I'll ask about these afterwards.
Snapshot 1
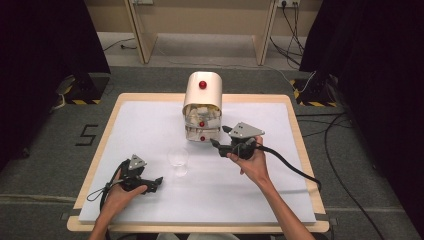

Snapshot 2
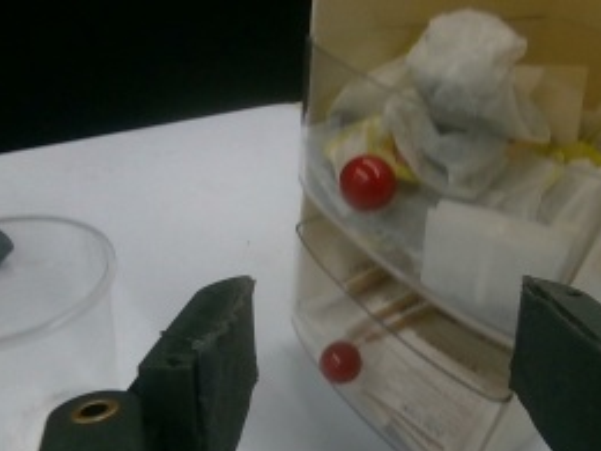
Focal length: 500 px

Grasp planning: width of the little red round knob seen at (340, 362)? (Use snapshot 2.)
0.017 meters.

